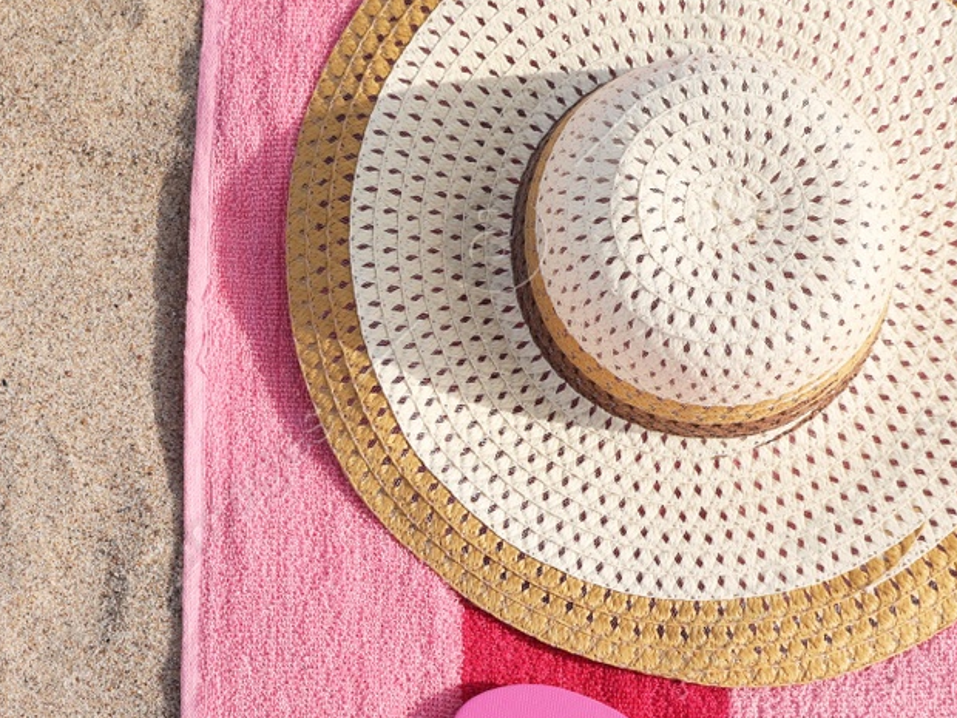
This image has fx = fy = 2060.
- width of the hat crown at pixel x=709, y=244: 6 inches
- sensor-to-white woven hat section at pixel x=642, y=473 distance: 36 inches
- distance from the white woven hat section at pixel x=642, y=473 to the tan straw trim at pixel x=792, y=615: 4 inches
